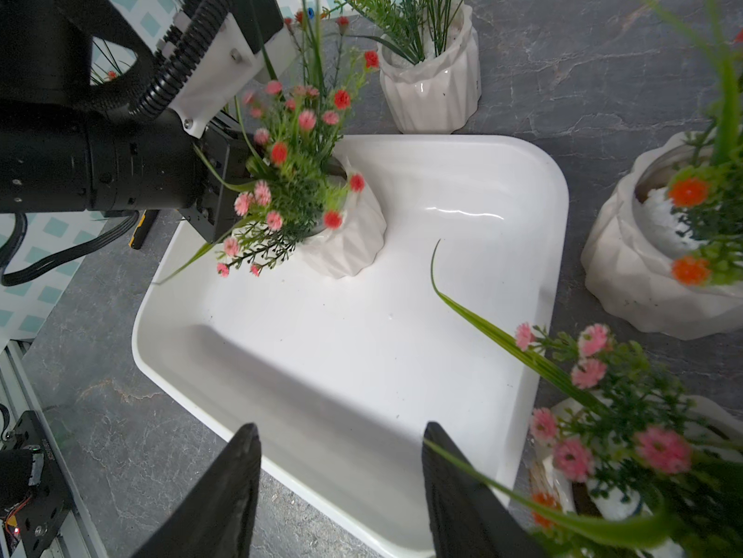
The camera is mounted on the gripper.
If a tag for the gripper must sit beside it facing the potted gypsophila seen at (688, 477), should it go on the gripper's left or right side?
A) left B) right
B
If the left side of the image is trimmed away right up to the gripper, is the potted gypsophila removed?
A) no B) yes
A
